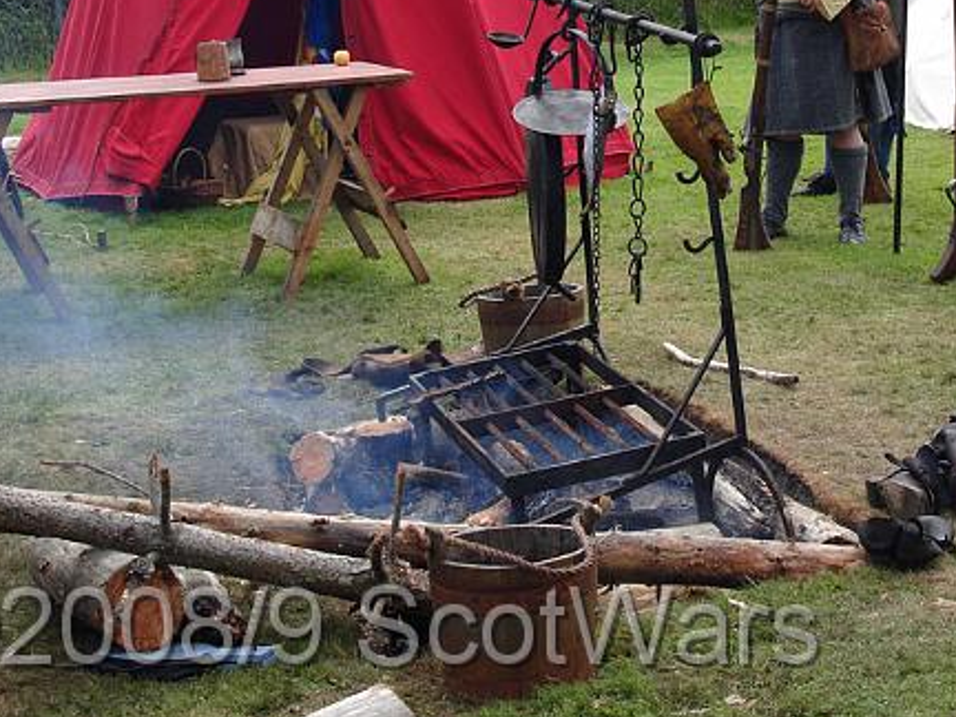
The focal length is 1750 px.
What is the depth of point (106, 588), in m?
3.45
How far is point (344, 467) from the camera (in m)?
4.33
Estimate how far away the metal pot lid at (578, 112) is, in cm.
456.2
